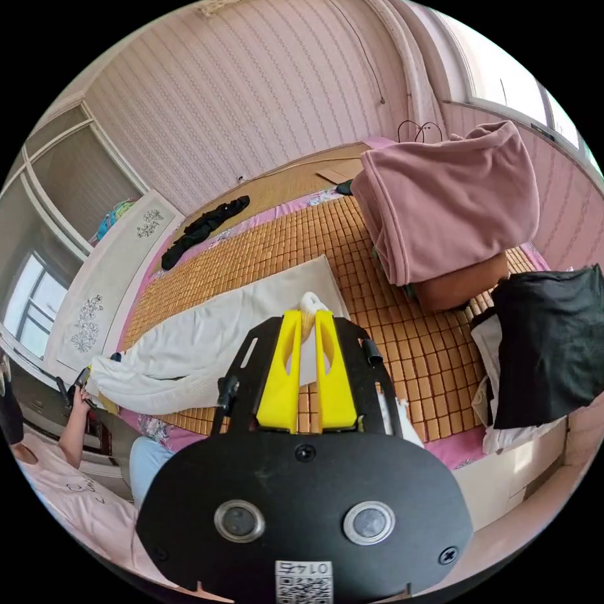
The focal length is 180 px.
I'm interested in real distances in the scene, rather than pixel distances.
distance from point [155, 367] to point [207, 326] - 26.9 centimetres
measured depth of point [173, 238] - 119.7 centimetres
closest between point [187, 299] and point [207, 326] - point [207, 326]
closest between point [339, 288] and point [273, 328] - point [273, 328]
point [155, 367] depth estimate - 47.1 centimetres
point [281, 162] z-depth - 115.1 centimetres
